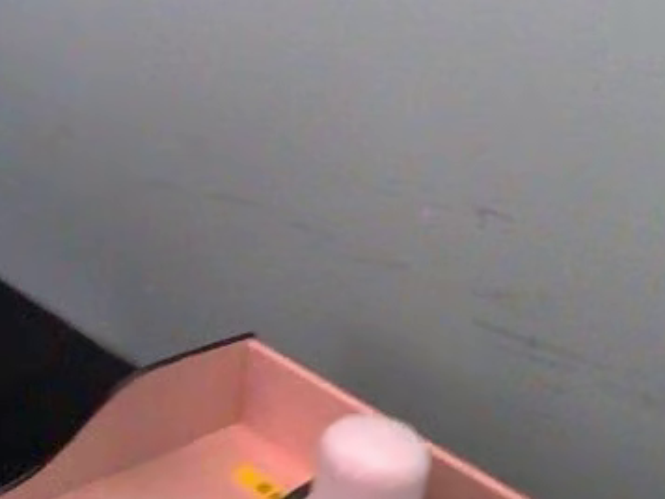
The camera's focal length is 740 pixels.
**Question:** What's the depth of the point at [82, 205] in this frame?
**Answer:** about 0.629m

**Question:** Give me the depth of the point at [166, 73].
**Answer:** about 0.524m

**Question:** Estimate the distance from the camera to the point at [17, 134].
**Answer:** about 0.675m

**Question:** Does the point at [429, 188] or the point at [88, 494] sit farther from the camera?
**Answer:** the point at [429, 188]

